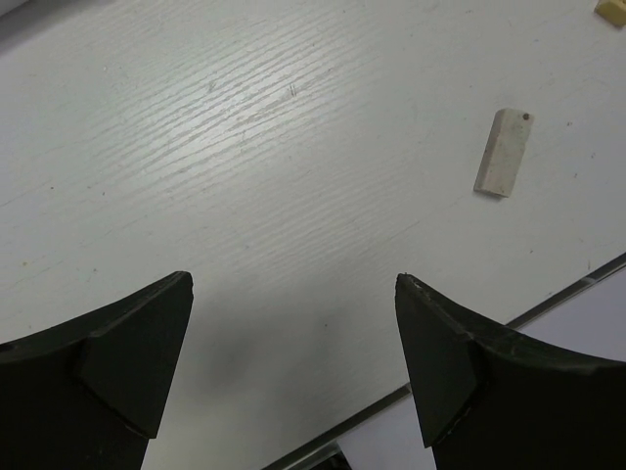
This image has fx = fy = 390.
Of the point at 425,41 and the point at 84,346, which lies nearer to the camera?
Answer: point at 84,346
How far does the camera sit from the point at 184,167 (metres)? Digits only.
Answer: 0.228
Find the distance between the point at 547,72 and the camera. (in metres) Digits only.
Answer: 0.251
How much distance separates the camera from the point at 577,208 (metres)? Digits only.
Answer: 0.263
